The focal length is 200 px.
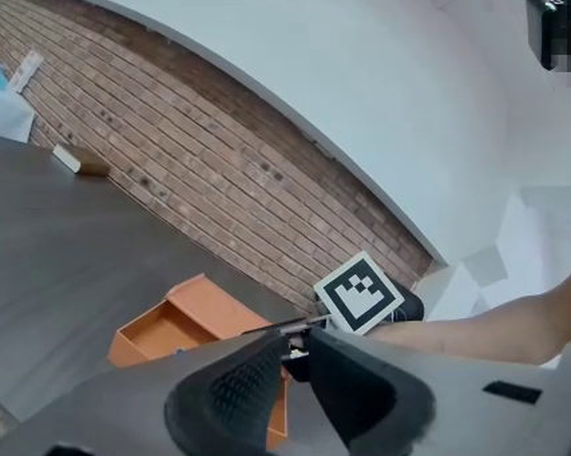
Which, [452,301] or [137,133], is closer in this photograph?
[137,133]

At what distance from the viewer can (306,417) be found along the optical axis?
287 mm

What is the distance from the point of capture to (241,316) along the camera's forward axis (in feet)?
1.244

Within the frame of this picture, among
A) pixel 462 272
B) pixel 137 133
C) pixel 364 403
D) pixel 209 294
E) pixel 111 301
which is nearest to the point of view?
pixel 364 403

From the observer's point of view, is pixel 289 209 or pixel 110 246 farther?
pixel 289 209

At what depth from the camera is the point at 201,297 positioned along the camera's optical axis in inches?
13.58

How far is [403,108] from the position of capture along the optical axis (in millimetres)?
810

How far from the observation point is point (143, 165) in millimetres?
736

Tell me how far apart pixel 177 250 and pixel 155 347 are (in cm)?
42.1

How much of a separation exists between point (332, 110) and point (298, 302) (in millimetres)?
875

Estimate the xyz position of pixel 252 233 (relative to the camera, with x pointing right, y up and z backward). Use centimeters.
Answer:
(-14.4, -2.3, -86.1)

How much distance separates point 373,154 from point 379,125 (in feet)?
0.474

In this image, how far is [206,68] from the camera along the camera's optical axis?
73.9 cm

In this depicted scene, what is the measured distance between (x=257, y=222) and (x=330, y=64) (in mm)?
761

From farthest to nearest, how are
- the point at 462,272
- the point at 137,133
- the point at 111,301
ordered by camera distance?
the point at 462,272
the point at 137,133
the point at 111,301

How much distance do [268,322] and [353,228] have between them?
69.5 centimetres

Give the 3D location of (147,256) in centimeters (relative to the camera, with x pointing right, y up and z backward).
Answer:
(-35.9, -7.2, -46.6)

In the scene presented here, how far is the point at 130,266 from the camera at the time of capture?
37.6cm

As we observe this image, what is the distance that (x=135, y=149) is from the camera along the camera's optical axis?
2.363 feet

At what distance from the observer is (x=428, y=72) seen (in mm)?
828

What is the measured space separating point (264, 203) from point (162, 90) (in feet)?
2.273

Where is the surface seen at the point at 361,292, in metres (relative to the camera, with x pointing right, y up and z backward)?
(0.071, -0.060, -0.176)

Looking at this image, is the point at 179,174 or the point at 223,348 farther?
the point at 179,174
